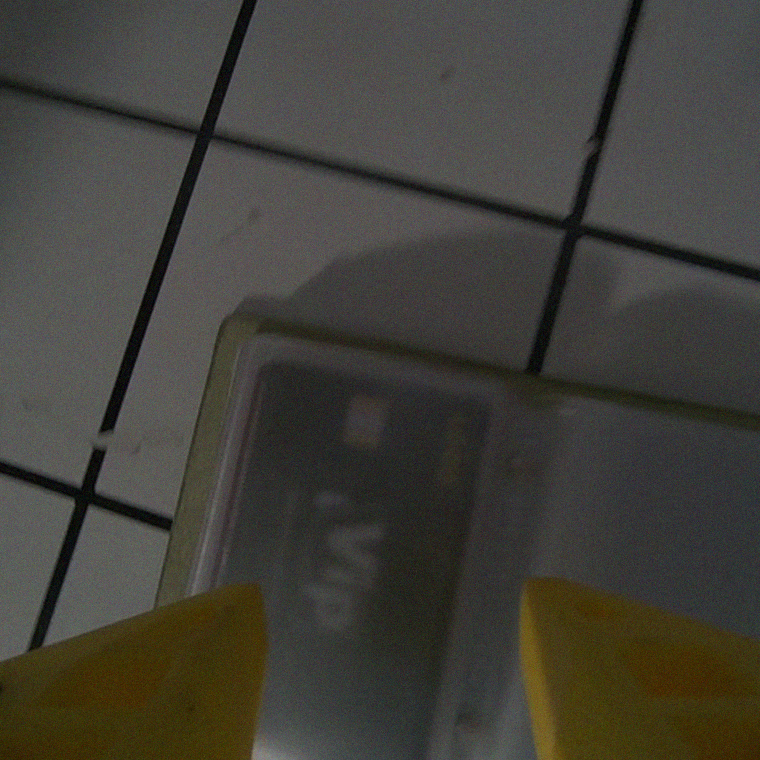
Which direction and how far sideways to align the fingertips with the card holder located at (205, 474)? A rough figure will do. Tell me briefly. 0.05 meters to the left, roughly.
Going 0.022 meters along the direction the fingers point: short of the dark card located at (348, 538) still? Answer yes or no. yes
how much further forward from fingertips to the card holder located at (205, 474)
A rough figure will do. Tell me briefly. About 0.06 meters along the axis.
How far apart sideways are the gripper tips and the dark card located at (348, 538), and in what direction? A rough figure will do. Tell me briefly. Estimate: 0.01 meters to the left.
